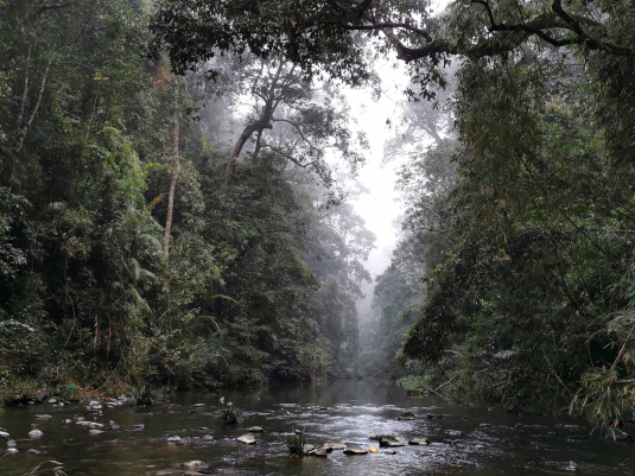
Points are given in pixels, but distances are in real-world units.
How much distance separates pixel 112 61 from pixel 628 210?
13.2m

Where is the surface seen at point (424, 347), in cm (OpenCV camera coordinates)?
(222, 227, 1124)

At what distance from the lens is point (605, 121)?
8201 mm

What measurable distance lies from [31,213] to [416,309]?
70.6 ft

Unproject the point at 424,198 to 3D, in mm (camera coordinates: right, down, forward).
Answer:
(4685, -1699, 23952)

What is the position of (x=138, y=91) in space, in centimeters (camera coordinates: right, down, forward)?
(-536, -436, 1698)

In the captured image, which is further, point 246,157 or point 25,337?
point 246,157

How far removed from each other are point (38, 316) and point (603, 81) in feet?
41.2

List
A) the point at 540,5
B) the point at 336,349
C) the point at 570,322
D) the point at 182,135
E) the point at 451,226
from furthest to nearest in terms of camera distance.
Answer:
the point at 336,349 > the point at 182,135 > the point at 451,226 > the point at 570,322 > the point at 540,5

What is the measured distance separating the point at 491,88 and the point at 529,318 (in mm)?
4865

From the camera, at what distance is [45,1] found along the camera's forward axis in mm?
15243

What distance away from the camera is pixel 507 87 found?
7738mm

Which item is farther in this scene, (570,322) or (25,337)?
(25,337)

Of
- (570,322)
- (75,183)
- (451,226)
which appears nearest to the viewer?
(570,322)

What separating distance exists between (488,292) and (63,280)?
34.8ft

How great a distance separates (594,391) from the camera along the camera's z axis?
6285mm

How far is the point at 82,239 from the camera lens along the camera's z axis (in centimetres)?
1354

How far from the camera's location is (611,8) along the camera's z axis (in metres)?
7.07

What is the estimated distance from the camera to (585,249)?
975 cm

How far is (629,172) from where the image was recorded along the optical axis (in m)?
8.55

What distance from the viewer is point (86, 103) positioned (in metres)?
16.3

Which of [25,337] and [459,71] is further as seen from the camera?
[25,337]

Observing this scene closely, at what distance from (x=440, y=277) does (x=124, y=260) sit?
8611 mm
